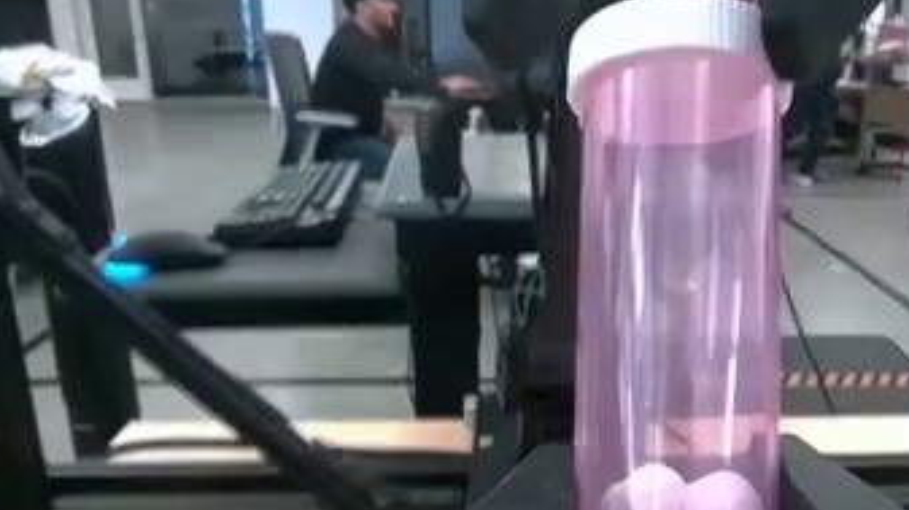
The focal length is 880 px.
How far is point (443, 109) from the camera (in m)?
0.913
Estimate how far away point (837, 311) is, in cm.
364.8
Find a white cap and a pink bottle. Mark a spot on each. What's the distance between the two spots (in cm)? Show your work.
White cap: pixel (662, 20), depth ~ 9.5 cm
Pink bottle: pixel (675, 87), depth ~ 9.5 cm
Gap in the image plane ~ 0.8 cm
Depth gap = 9.5 - 9.5 = 0.0 cm
Total distance = sqrt(gap in the image plane**2 + depth gap**2) = sqrt(0.8**2 + 0.0**2) = 0.8 cm
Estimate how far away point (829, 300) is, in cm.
380.5
